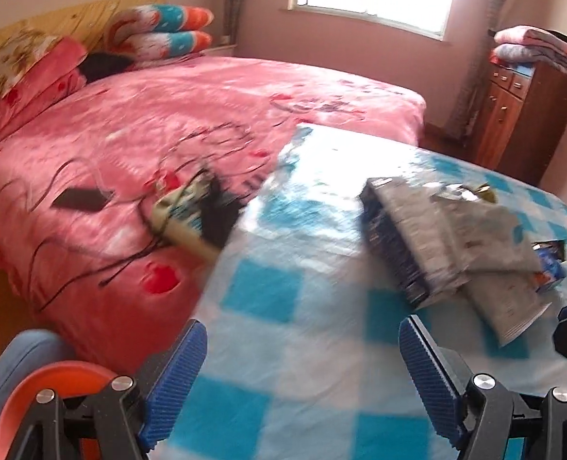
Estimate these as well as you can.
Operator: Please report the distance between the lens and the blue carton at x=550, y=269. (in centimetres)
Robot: roughly 23.9 centimeters
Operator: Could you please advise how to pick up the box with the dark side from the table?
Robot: Please grip it gently by its opposite sides and lift it slowly, so that the packets beside it aren't disturbed.
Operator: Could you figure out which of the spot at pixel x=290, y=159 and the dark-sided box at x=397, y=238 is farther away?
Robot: the spot at pixel x=290, y=159
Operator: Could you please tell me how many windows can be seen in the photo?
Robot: Just one window.
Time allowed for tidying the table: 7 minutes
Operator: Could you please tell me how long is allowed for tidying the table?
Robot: The time allowed for tidying the table is 7 minutes.
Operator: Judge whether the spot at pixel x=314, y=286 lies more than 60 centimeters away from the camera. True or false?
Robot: false
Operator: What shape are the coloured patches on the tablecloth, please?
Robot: They are squares or rectangles.
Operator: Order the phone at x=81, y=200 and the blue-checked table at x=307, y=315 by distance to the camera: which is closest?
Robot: the blue-checked table
